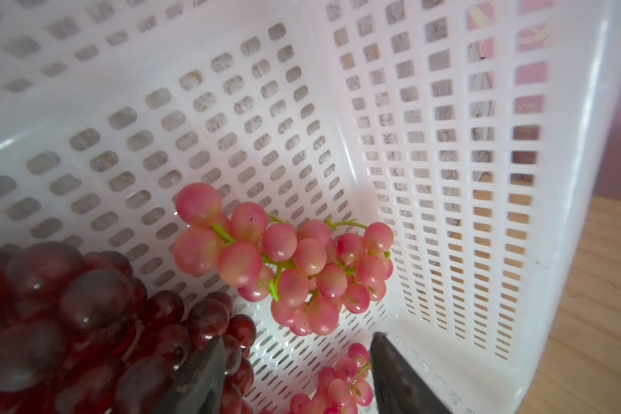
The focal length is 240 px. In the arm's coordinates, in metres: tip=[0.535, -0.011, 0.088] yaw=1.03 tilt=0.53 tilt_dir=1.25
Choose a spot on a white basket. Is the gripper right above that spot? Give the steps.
White basket: pixel (120, 101)
Where the gripper would land: (272, 304)
Gap right in the picture ≈ -0.046 m
Gap up in the picture ≈ 0.086 m
Picture right, in the arm's axes = (cos(yaw), sin(yaw)) = (cos(1.03), sin(1.03)) = (0.515, 0.857)
Picture up, in the arm's axes = (-sin(yaw), cos(yaw)) = (-0.857, 0.515)
Move = gap right × picture right + gap up × picture up = -0.046 × (0.515, 0.857) + 0.086 × (-0.857, 0.515) = (-0.097, 0.005) m
New position = tip + move = (0.535, -0.011) + (-0.097, 0.005) = (0.438, -0.006) m
Length of the move = √((-0.097)² + 0.005²) = 0.097 m
Lined up (within 0.02 m)? 0.097 ≥ 0.02, so no
